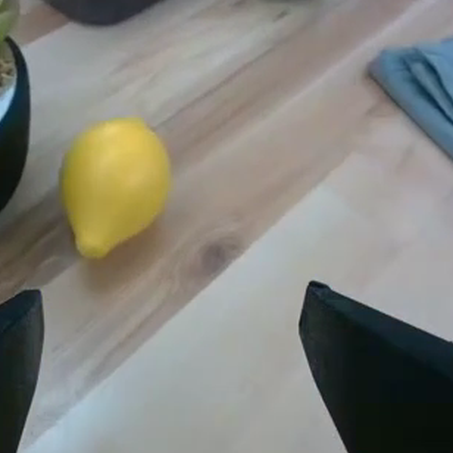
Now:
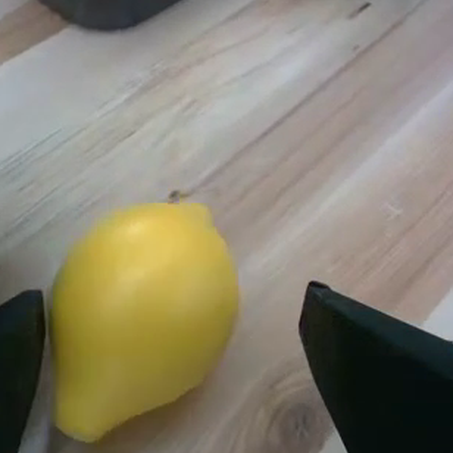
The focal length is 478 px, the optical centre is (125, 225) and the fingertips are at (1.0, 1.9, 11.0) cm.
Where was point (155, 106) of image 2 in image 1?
[132, 76]
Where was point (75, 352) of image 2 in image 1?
[79, 190]
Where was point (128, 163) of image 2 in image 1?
[113, 111]
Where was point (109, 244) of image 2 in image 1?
[99, 139]
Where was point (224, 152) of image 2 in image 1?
[178, 104]
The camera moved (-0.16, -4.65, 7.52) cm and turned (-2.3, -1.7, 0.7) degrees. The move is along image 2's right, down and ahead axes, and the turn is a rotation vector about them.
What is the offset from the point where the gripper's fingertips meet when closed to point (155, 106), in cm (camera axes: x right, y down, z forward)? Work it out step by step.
In image 1: (132, 76)
Lens distortion: small
Corrected for the turn = (132, 76) rotated by (2.3, 1.7, -0.7) degrees = (144, 54)
Shift in y = 54 − 106 = -52 px
Pixels from centre = 54 − 225 = -171 px
Depth = (focal length × move down − pixels from centre × move ahead) ÷ shift = (478 × (-4.65) − (-171) × 7.52) ÷ (-52) = (-2222.7 − (-1285.92)) ÷ (-52) = -936.78 ÷ (-52) = 18.0 cm
Right of the camera = (x − centre x) × depth ÷ focal length = (155 − 125) × 18.0 ÷ 478 = 1.1 cm
Down from the camera = (y − centre y) × depth ÷ focal length = (106 − 225) × 18.0 ÷ 478 = -4.5 cm
Offset = (right, down, depth) − fingertips = (1.1, -4.5, 18.0) − (1.0, 1.9, 11.0) = (0.1, -6.4, 7.0) cm
Would closing now pinch that exact spot? no
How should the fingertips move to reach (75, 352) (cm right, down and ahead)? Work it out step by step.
In image 1: (79, 190)
Lens distortion: small
Corrected for the turn = (79, 190) rotated by (2.3, 1.7, -0.7) degrees = (93, 171)
Shift in y = 171 − 352 = -181 px
Pixels from centre = 171 − 225 = -54 px
Depth = (focal length × move down − pixels from centre × move ahead) ÷ shift = (478 × (-4.65) − (-54) × 7.52) ÷ (-181) = (-2222.7 − (-406.08)) ÷ (-181) = -1816.62 ÷ (-181) = 10.0 cm
Right of the camera = (x − centre x) × depth ÷ focal length = (75 − 125) × 10.0 ÷ 478 = -1.0 cm
Down from the camera = (y − centre y) × depth ÷ focal length = (352 − 225) × 10.0 ÷ 478 = 2.7 cm
Offset = (right, down, depth) − fingertips = (-1.0, 2.7, 10.0) − (1.0, 1.9, 11.0) = (-2.0, 0.8, -1.0) cm
Would closing now pinch that exact spot? maybe
